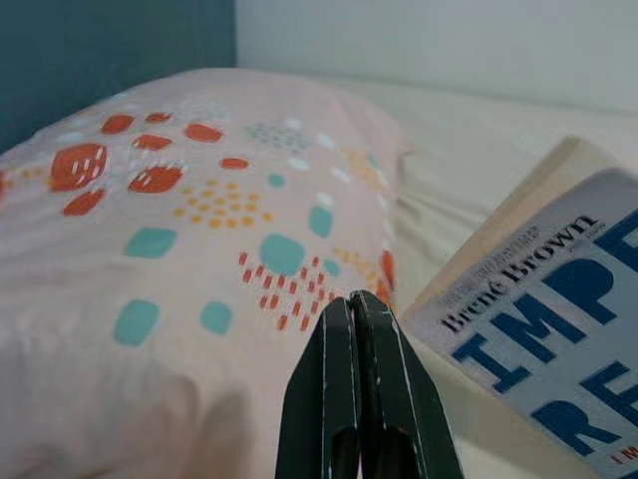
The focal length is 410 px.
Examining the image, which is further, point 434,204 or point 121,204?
point 434,204

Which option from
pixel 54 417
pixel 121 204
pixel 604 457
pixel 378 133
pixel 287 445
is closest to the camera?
pixel 287 445

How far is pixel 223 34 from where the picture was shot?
2.655 feet

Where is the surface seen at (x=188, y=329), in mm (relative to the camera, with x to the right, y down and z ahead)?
(-63, 43, 193)

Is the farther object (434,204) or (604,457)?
(434,204)

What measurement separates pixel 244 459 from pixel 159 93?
369 mm

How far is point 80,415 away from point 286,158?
0.733 ft

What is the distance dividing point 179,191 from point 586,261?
0.739 ft

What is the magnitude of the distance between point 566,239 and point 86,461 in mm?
217

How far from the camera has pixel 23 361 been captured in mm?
179

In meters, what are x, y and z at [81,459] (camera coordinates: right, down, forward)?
(-0.102, 0.094, 0.172)

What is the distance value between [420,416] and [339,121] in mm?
414

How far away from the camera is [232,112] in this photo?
38.5cm

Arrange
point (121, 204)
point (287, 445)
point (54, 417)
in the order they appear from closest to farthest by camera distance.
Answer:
point (287, 445)
point (54, 417)
point (121, 204)

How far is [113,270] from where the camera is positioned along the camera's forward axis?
0.680ft

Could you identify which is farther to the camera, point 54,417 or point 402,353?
point 54,417

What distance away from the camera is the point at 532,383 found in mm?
192

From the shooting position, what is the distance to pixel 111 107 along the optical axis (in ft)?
1.24

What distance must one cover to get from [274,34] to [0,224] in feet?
2.56

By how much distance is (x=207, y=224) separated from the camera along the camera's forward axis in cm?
24.0

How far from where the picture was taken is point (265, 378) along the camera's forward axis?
194 mm

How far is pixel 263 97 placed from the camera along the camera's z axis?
1.445 feet

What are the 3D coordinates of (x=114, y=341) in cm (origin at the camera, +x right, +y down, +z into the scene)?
(-9.4, 4.6, 18.2)
